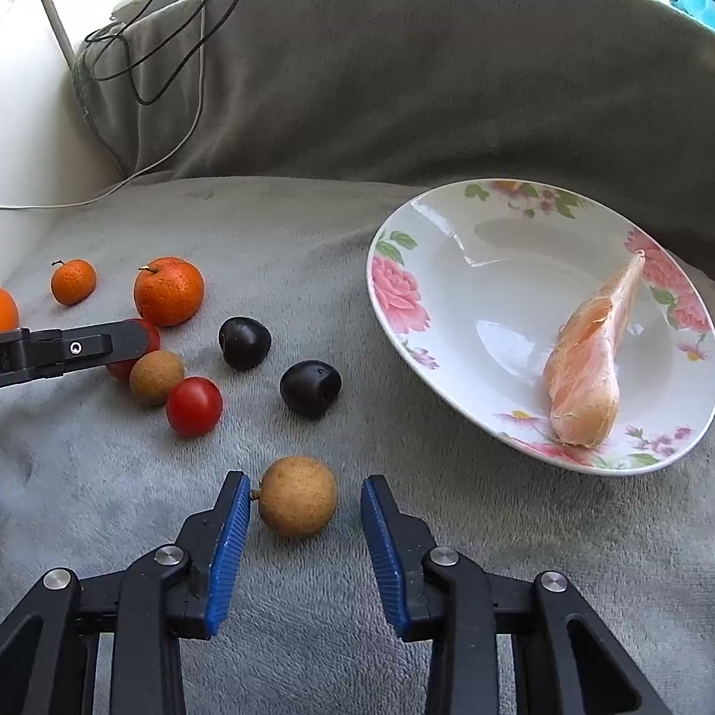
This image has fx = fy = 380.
- grip width for the small round brown fruit at (297, 495): 2.5 cm
- the cherry tomato at (194, 406) → the grey blanket at (304, 700) length: 11.7 cm
- far object the small round brown fruit at (297, 495) vs the cherry tomato at (194, 406): The cherry tomato
